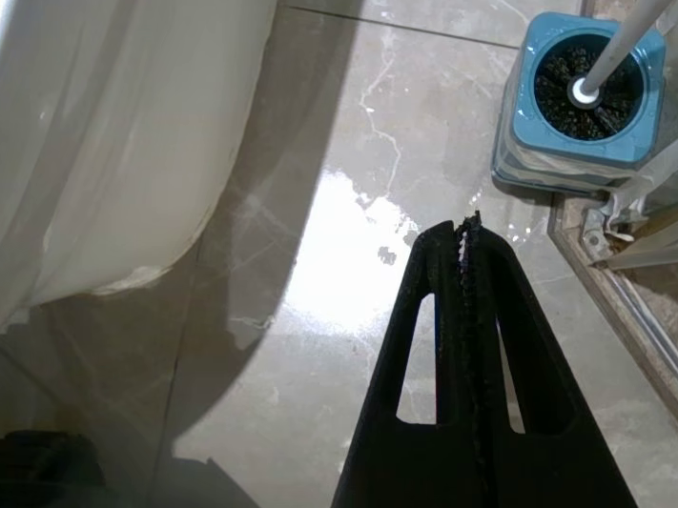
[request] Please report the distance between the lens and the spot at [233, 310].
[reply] 627 millimetres
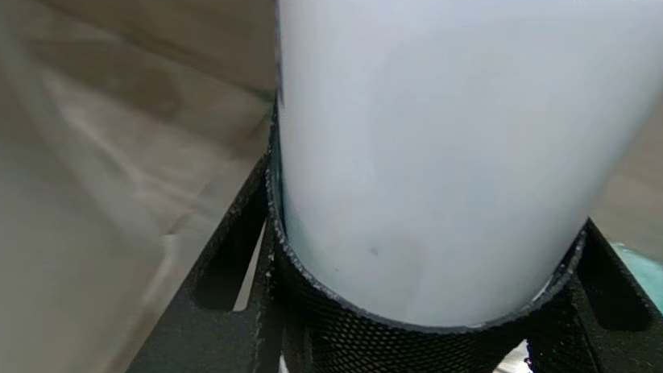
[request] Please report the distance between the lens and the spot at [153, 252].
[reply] 359 millimetres
